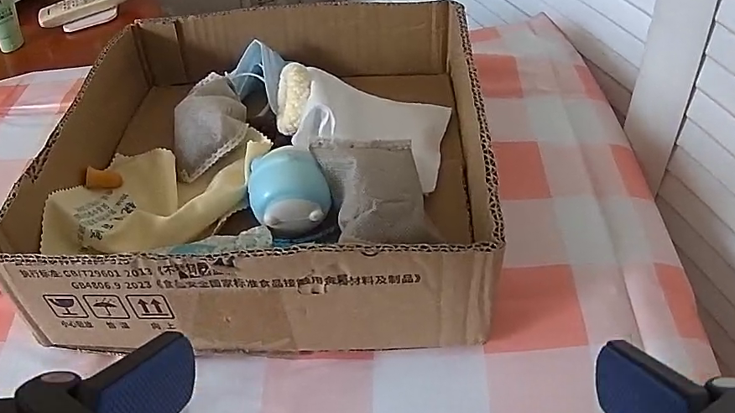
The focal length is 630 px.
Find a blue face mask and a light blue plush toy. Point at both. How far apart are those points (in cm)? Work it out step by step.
Blue face mask: pixel (254, 61), depth ≈ 43.4 cm
Light blue plush toy: pixel (288, 197), depth ≈ 31.9 cm
Difference in the image plane ≈ 10.8 cm
Depth difference = 43.4 − 31.9 = 11.5 cm
Distance = √(difference in the image plane² + depth difference²) = √(10.8² + 11.5²) = 15.8 cm
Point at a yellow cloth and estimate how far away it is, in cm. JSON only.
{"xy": [127, 210], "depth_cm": 35.8}
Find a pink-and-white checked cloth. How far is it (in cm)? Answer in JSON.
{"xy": [554, 158], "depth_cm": 41.6}
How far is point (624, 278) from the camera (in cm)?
34.0
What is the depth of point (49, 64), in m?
0.643
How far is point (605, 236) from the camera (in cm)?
36.4
